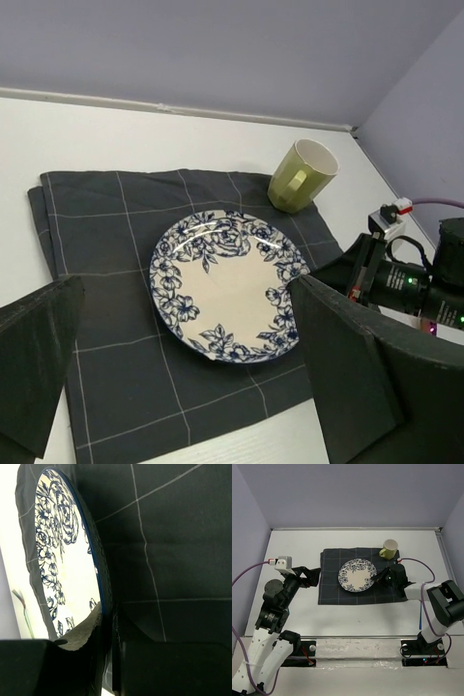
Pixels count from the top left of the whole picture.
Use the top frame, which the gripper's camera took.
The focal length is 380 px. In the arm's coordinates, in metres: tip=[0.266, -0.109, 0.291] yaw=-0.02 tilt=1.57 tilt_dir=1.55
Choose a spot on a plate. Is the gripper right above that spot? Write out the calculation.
Plate: pixel (228, 285)
Spot straight below the gripper: (90, 431)
Error right in the image ≈ 0.147 m
Error up in the image ≈ 0.190 m
Image right, in the arm's axes = (cos(yaw), sin(yaw)) = (cos(-0.02), sin(-0.02)) = (1.000, -0.020)
Image up, in the arm's axes = (-sin(yaw), cos(yaw)) = (0.020, 1.000)
Move = error right × image right + error up × image up = 0.147 × (1.000, -0.020) + 0.190 × (0.020, 1.000) = (0.151, 0.187) m
Target = tip + move = (0.266, -0.109) + (0.151, 0.187) = (0.417, 0.078) m
Length of the move = √(0.151² + 0.187²) = 0.240 m
Lined up (within 0.02 m)? 0.240 ≥ 0.02, so no
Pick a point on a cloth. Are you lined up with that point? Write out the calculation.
Cloth: pixel (103, 222)
Spot straight below the gripper: (90, 431)
Error right in the image ≈ -0.030 m (measured parallel to the ground, though from here the point appears right of the landing spot)
Error up in the image ≈ 0.245 m
Image right, in the arm's axes = (cos(yaw), sin(yaw)) = (cos(-0.02), sin(-0.02)) = (1.000, -0.020)
Image up, in the arm's axes = (-sin(yaw), cos(yaw)) = (0.020, 1.000)
Move = error right × image right + error up × image up = -0.030 × (1.000, -0.020) + 0.245 × (0.020, 1.000) = (-0.025, 0.246) m
Target = tip + move = (0.266, -0.109) + (-0.025, 0.246) = (0.241, 0.137) m
Length of the move = √((-0.025)² + 0.246²) = 0.247 m
Lined up (within 0.02 m)? 0.247 ≥ 0.02, so no
